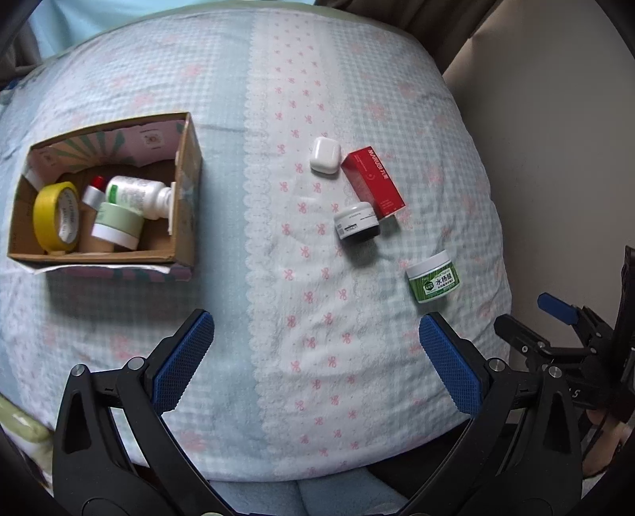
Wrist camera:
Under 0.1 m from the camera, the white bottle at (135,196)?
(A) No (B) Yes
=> (A) No
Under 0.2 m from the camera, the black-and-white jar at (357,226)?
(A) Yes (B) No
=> (B) No
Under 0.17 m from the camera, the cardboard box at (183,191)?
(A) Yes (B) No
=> (B) No
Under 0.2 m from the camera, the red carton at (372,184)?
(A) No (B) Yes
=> (A) No
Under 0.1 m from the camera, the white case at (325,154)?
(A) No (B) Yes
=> (A) No
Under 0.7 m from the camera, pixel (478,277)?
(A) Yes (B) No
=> (A) Yes
